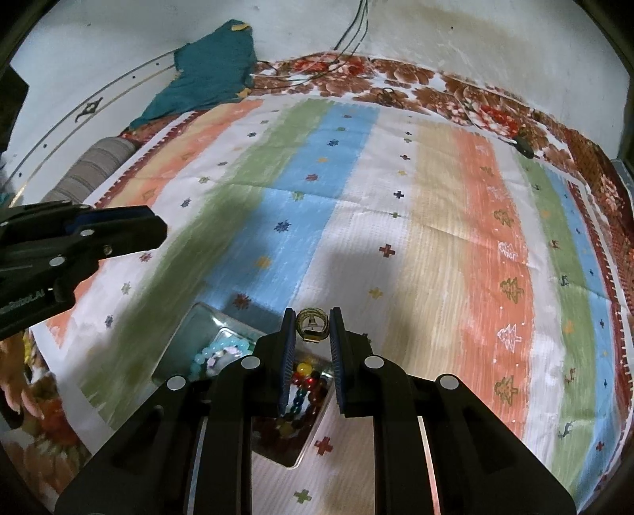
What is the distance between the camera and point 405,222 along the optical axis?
12.33 inches

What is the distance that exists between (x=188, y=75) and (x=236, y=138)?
1.822 feet

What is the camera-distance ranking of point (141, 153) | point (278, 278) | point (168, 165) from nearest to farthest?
point (278, 278) → point (168, 165) → point (141, 153)

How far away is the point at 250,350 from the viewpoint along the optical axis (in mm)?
228

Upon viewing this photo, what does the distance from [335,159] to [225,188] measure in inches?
7.81

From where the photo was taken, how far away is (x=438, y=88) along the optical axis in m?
0.572

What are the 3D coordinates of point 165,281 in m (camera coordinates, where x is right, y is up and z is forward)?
(-0.203, -0.030, 0.282)

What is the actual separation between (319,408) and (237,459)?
0.604 feet

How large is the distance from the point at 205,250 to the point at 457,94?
0.826 meters

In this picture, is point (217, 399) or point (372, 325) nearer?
point (217, 399)

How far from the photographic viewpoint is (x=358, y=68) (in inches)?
26.46

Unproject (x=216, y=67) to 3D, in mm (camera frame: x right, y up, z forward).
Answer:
(-380, 725, 653)

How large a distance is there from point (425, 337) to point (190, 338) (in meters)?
0.238

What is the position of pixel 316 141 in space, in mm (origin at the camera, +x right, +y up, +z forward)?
(1, 233, 447)

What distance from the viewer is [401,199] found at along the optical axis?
0.341 m

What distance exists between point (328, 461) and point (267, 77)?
1.025m

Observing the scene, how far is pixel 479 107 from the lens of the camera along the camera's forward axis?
52.1 cm

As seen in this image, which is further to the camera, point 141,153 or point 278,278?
point 141,153

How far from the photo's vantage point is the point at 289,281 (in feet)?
0.922

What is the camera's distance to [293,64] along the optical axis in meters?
0.721

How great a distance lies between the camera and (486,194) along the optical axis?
0.347 meters

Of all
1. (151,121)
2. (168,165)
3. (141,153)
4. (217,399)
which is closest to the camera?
(217,399)

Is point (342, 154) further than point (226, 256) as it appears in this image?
Yes
